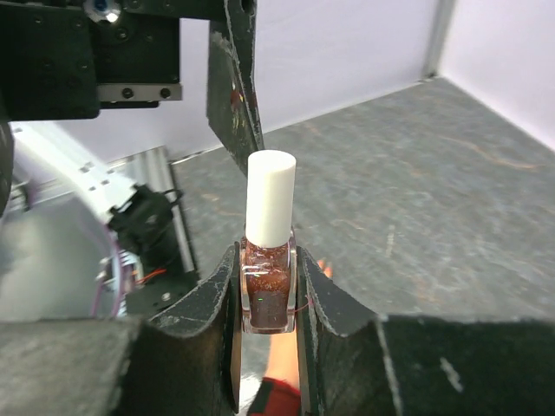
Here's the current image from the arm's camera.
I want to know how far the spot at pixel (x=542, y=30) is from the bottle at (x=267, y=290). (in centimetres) 79.9 cm
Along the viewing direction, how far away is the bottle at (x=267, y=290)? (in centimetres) 11.6 cm
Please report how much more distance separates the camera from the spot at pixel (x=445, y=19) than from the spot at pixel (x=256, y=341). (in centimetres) 32.3 cm
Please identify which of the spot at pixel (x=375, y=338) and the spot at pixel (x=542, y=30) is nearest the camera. the spot at pixel (x=375, y=338)
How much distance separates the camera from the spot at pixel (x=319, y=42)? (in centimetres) 75.3 cm
